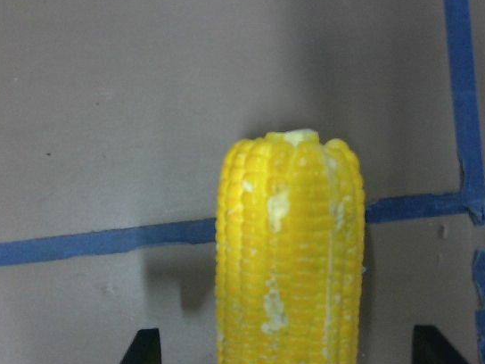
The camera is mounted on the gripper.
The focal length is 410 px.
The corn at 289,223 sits 0.059 m from the gripper's fingertips.
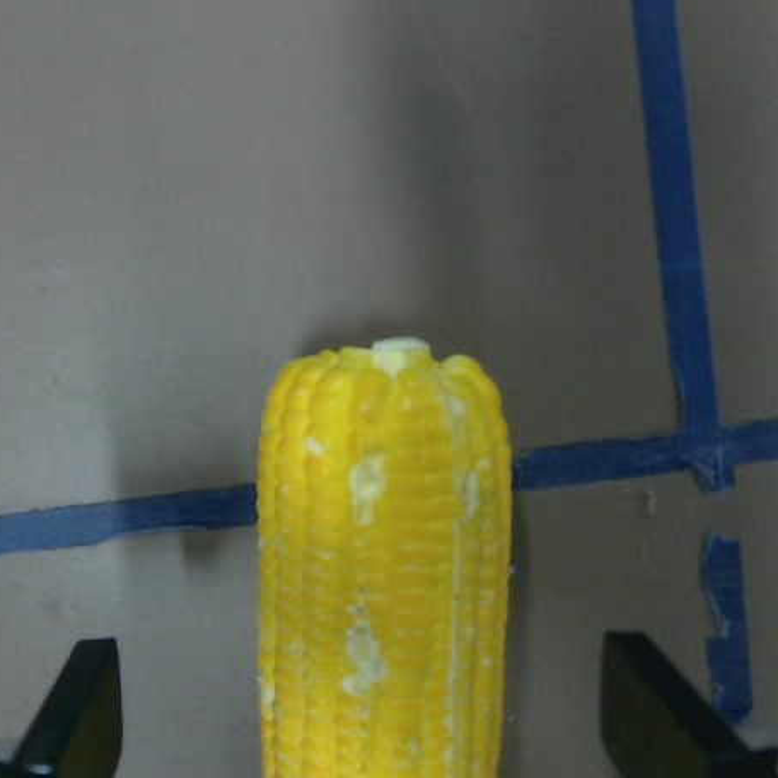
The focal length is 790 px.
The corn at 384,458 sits 0.046 m from the gripper's fingertips.
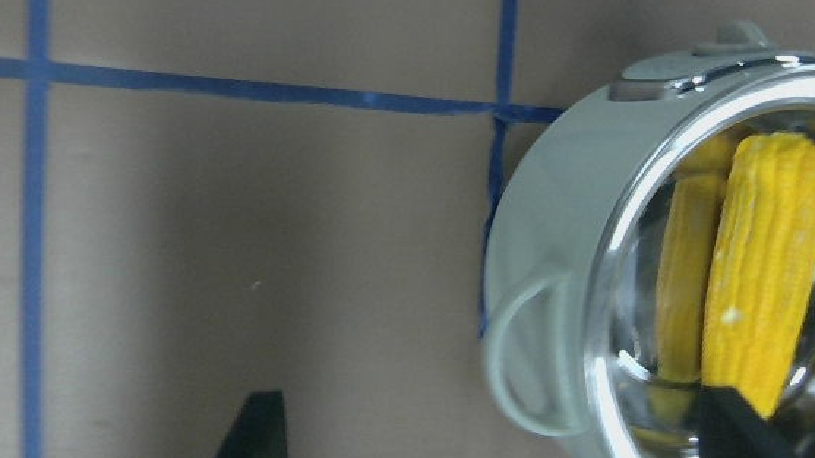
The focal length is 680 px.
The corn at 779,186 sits 0.250 m from the gripper's fingertips.
